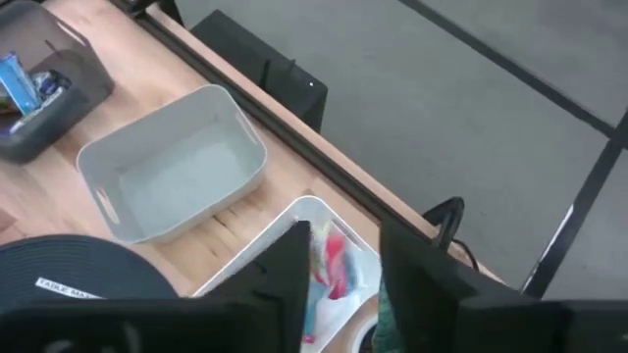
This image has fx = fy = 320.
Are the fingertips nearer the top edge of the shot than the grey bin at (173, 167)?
No

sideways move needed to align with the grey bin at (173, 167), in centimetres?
Left by 21.4 cm

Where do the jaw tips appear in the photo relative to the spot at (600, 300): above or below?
Above

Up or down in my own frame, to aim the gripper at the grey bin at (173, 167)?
Down

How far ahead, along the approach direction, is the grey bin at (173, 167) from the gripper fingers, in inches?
Roughly 13.0 in

